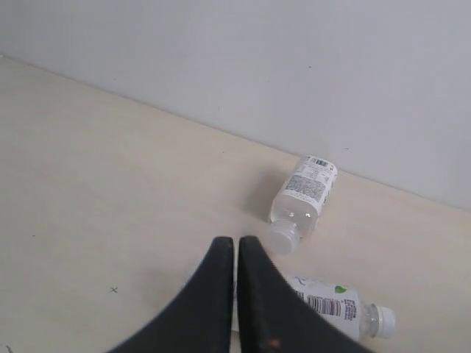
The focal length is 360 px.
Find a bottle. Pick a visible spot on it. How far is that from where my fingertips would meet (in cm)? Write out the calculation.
Where the fingertips would meet: at (238, 263), depth ≈ 12.0 cm
Bottle: at (302, 198), depth ≈ 46.7 cm
Forward = object depth - fingertip depth = 46.7 - 12.0 = 34.7 cm
Right of the fingertips ≈ 8.6 cm
Down from the fingertips ≈ 1.3 cm
Distance = √(forward² + right² + down²) = √(34.7² + 8.6² + 1.3²) = 35.8 cm
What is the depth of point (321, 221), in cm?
52.7
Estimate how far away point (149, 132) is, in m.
0.68
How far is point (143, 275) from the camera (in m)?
0.42
